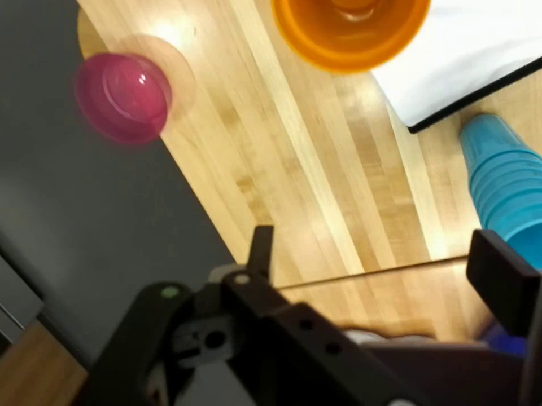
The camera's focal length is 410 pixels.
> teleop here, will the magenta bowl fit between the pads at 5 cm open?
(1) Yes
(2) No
2
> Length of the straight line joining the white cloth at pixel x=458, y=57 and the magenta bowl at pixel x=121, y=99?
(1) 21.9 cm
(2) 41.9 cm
2
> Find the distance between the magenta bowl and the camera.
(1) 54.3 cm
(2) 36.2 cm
1
